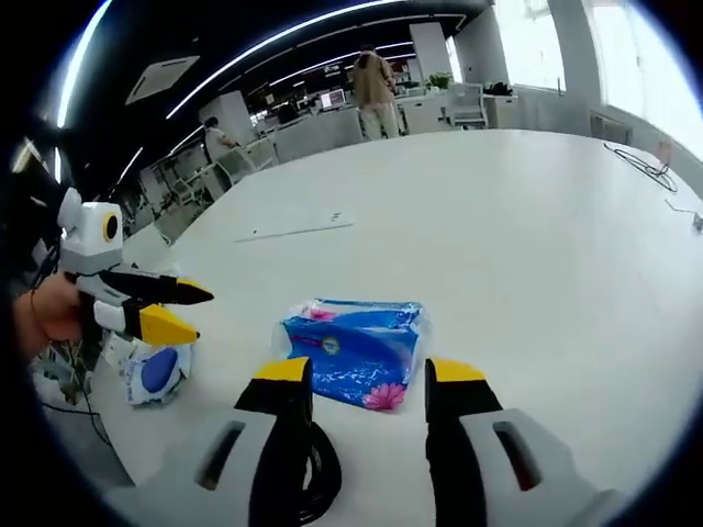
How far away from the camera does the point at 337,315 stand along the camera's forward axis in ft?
0.814

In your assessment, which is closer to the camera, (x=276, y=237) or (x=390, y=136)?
(x=276, y=237)

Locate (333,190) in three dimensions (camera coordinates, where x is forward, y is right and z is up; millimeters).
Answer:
(532, -71, 157)

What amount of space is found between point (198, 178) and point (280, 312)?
4.806m

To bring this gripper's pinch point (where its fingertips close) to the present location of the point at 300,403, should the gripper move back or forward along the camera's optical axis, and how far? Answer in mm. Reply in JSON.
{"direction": "back", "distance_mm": 61}

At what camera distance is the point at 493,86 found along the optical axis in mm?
2057

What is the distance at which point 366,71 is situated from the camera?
1842 mm

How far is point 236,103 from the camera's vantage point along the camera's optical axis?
13.083ft

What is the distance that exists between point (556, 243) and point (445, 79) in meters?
3.413

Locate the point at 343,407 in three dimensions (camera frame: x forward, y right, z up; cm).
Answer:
(17.1, -1.8, -13.2)

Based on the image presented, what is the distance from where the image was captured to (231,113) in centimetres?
394.5

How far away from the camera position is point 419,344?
168mm

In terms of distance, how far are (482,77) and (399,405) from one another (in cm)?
549.5

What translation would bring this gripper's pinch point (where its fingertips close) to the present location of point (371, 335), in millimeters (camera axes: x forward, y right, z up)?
(64, -4, -13)

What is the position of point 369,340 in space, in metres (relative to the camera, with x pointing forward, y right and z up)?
(0.193, 0.005, -0.074)

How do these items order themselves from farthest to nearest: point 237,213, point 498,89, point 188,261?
point 498,89
point 237,213
point 188,261

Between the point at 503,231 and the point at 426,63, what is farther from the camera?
the point at 426,63

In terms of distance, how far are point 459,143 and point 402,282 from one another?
0.576m

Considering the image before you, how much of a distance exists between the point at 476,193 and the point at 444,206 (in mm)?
76

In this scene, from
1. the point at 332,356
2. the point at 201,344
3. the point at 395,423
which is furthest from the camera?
the point at 201,344

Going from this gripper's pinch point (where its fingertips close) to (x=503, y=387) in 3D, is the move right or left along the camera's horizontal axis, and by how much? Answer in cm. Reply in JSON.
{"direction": "right", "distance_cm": 10.6}

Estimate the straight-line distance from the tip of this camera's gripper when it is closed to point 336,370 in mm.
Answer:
92

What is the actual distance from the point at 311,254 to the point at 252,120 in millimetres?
5535

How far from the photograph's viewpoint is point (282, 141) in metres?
1.021

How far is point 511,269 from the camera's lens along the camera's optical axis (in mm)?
233

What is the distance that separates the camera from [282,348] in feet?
0.740

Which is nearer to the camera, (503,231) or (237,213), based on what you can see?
(503,231)
